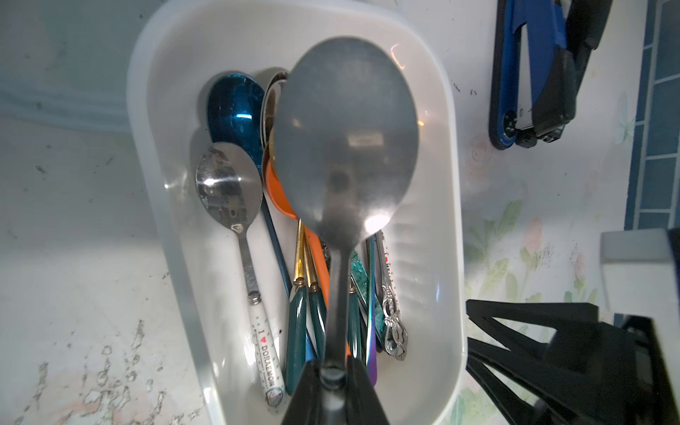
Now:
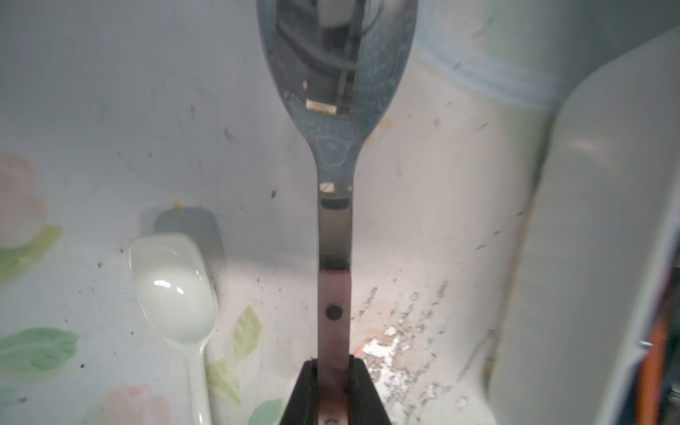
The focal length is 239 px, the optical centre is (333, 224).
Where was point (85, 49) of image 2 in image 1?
out of view
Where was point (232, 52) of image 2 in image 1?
out of view
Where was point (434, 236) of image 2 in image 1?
[102, 283]
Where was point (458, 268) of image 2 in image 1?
[151, 301]
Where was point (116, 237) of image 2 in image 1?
out of view
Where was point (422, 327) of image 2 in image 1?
[134, 374]
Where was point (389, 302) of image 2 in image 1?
[74, 370]
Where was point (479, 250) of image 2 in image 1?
[168, 276]
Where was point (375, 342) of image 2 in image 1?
[77, 416]
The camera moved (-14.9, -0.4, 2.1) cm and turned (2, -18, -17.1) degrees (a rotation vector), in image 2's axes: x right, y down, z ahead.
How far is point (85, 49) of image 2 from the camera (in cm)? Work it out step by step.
Same point in image 1: out of view, so can't triangulate
Estimated depth: about 11.8 cm
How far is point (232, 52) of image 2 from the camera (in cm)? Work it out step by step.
Same point in image 1: out of view, so can't triangulate
Estimated depth: about 12.2 cm
